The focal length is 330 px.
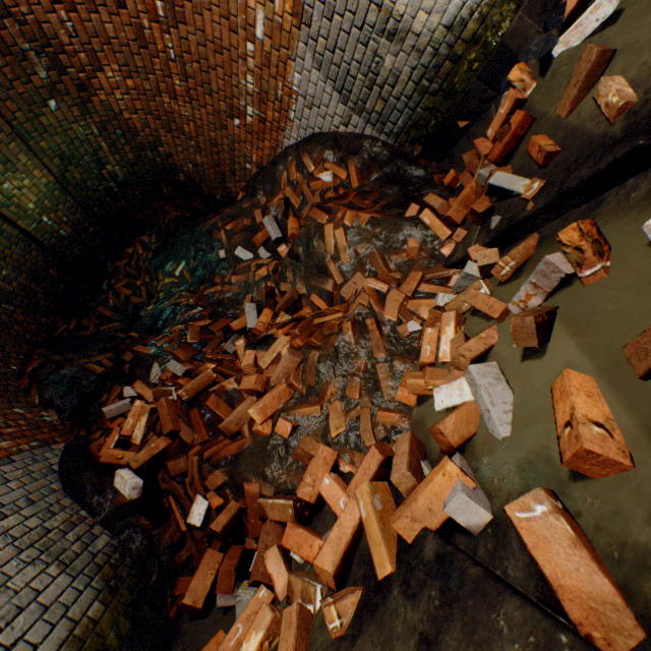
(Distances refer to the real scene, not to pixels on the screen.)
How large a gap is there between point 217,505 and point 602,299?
241 centimetres

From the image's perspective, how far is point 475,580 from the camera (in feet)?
2.81

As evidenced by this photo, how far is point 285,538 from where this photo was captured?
1.76 meters

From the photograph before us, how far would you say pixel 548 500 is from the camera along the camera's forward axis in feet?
2.70

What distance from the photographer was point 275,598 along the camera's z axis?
1.64 metres

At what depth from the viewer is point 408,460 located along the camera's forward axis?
141 centimetres

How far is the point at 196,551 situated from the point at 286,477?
947 mm

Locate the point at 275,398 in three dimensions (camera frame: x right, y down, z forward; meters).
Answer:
(-0.36, 0.51, 2.30)

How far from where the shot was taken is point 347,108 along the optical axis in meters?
3.49

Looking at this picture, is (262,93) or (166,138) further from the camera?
(166,138)

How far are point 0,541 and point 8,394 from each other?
8.44 ft

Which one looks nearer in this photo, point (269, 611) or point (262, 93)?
point (269, 611)

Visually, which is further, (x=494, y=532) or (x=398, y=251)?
(x=398, y=251)

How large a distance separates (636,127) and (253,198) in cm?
392

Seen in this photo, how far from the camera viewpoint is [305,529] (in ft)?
5.71

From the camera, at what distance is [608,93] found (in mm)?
1546

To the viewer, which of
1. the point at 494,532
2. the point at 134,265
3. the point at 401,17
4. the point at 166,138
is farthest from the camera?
the point at 134,265

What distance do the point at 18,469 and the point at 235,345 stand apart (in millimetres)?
2100

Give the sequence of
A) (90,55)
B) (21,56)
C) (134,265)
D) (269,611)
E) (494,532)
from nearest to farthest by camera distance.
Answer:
(494,532) → (269,611) → (21,56) → (90,55) → (134,265)

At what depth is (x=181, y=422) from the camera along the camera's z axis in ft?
8.78

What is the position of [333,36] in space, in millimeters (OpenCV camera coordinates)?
(69, -2617, 2943)

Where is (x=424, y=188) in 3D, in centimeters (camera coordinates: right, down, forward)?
(98, -135, 322)

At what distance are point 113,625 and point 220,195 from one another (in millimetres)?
6147
